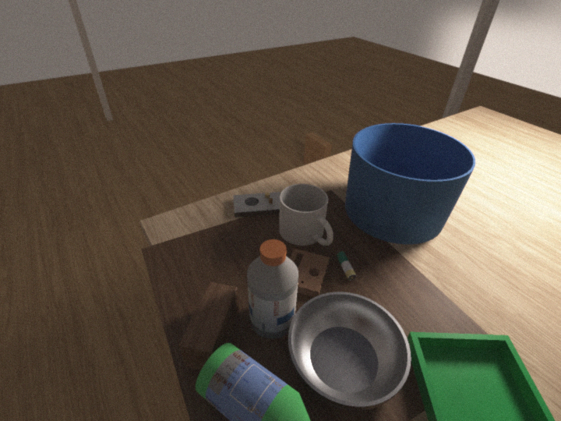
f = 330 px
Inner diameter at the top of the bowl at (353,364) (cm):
13.6
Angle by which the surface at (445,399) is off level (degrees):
0
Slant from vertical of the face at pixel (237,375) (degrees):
87
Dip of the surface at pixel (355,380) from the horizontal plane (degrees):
0
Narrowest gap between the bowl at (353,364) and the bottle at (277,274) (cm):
0.5
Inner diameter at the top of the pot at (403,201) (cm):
19.4
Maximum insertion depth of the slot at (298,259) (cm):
1.3
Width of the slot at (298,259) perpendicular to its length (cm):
1.0
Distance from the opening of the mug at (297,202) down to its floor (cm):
6.8
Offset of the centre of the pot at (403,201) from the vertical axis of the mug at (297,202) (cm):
19.5
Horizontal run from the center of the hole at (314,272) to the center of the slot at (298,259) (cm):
3.5
